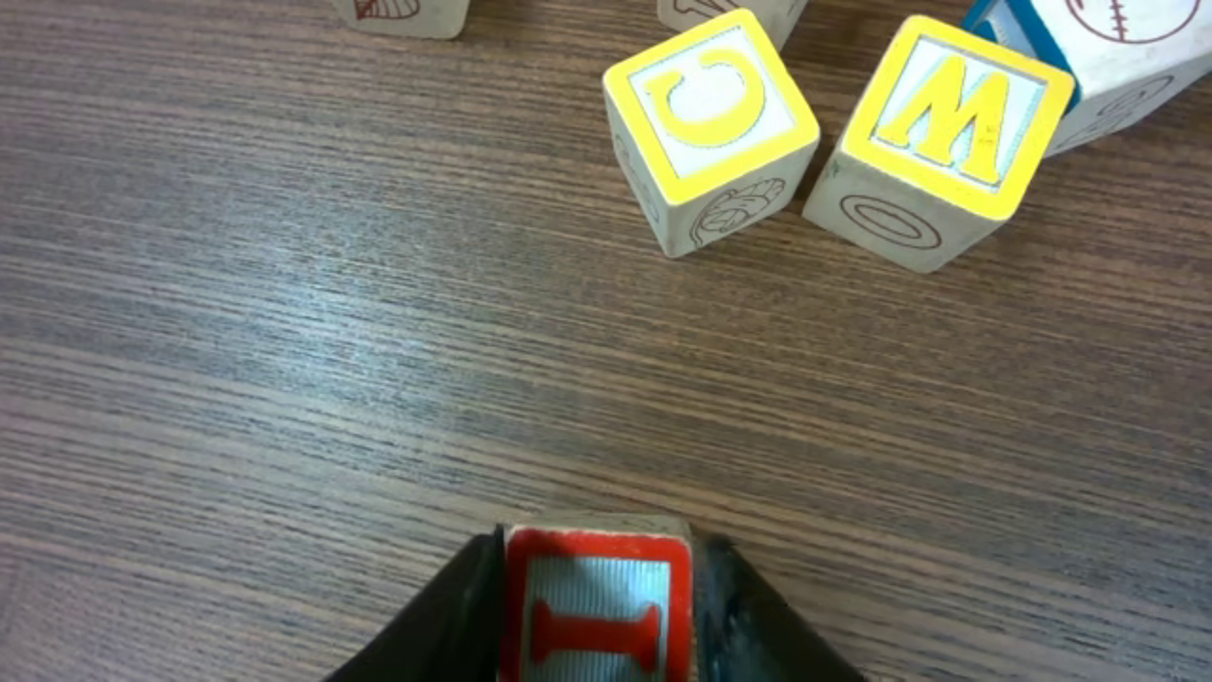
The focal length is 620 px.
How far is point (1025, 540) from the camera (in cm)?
11.7
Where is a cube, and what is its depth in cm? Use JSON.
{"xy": [936, 158], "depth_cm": 10.1}
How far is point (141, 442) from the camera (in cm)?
14.0
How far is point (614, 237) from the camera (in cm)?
13.7
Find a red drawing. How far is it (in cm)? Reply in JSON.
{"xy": [891, 220], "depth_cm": 11.4}
